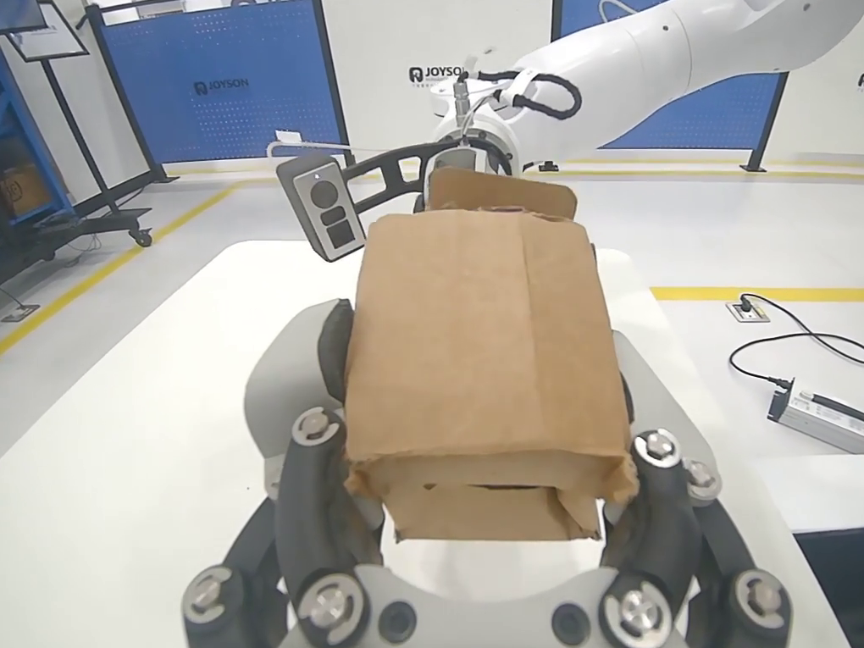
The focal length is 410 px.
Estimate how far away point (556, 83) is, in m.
0.28
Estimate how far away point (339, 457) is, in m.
0.09
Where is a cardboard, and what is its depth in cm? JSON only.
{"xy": [487, 418], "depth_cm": 8.8}
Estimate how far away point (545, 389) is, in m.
0.09
